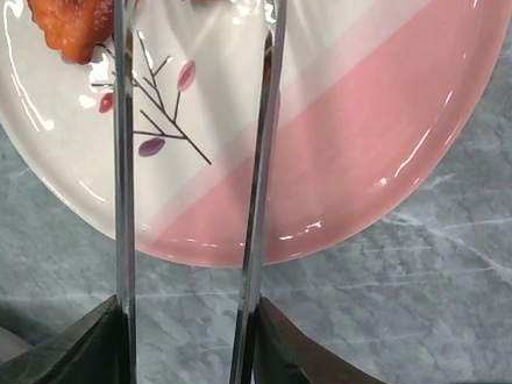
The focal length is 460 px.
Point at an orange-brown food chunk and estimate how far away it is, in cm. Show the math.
Position in the image: (70, 4)
Edges: (33, 18), (112, 18)
Size in pixels = 112 - 33 = 79 px
Actual size: about 3.0 cm
Depth = focal length * actual size / size in pixels = 460 * 3.0 / 79 = 17.5 cm
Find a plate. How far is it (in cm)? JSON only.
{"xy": [393, 52], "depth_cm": 18.3}
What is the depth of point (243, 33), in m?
0.183
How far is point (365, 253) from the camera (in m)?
0.228
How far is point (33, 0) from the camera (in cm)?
17.0
